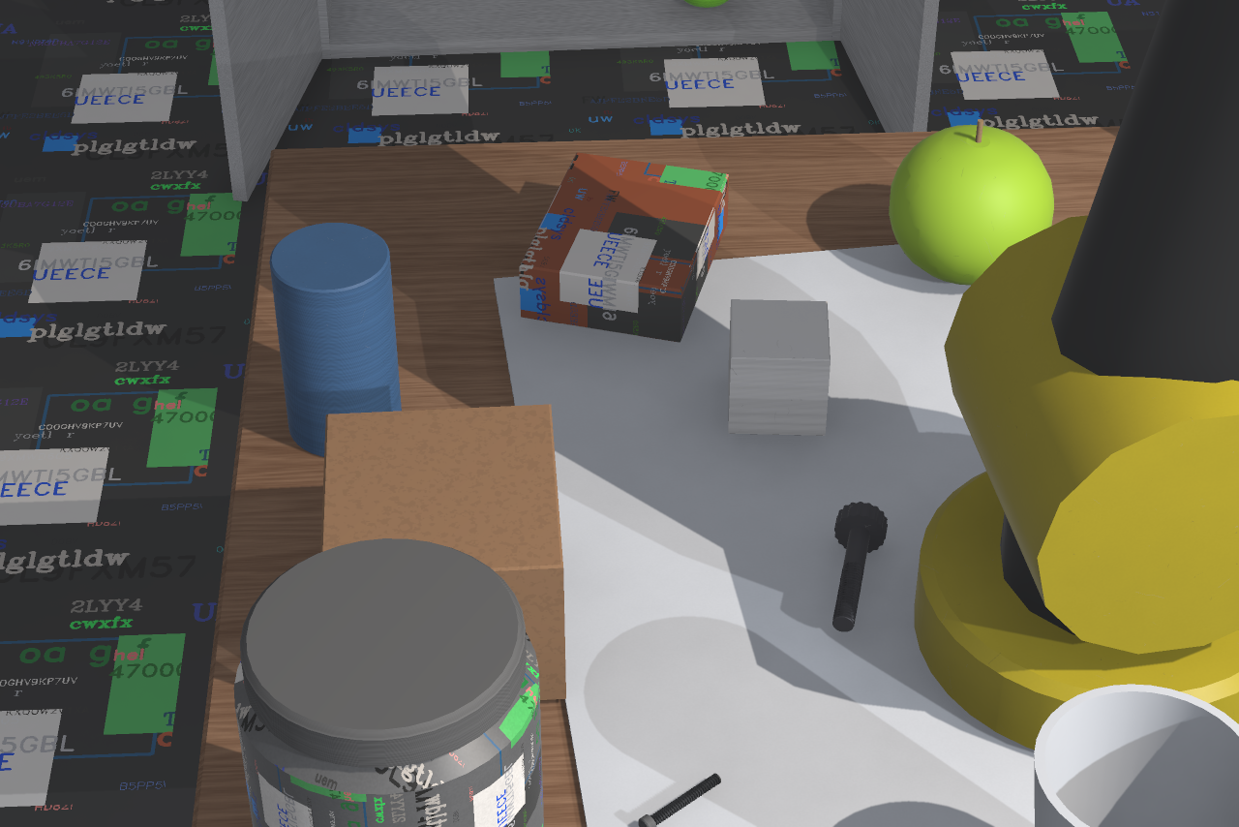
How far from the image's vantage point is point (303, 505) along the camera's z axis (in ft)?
3.00

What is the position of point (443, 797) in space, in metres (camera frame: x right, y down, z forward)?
(-0.049, 0.107, 0.663)

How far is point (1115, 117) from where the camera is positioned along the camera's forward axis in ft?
7.93

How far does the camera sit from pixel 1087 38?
254.0 cm

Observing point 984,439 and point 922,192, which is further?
point 922,192

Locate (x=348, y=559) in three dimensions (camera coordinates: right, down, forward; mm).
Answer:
(-80, 43, 700)

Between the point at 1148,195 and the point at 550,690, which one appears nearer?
the point at 1148,195

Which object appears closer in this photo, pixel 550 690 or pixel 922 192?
pixel 550 690

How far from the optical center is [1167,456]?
72.7cm

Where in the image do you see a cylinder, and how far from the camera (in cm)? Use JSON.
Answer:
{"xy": [334, 326], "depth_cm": 89.3}

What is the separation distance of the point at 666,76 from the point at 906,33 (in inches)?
12.06

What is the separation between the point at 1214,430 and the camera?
0.72 meters

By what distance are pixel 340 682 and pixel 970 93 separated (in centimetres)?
189.0

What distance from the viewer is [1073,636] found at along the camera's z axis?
2.643 feet

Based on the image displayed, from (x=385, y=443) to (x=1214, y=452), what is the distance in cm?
28.7

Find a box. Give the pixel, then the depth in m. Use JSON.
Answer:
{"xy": [624, 247], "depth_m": 0.994}

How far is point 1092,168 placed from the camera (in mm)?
1094

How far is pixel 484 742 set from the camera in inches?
26.23

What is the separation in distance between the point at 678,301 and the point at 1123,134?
0.929ft
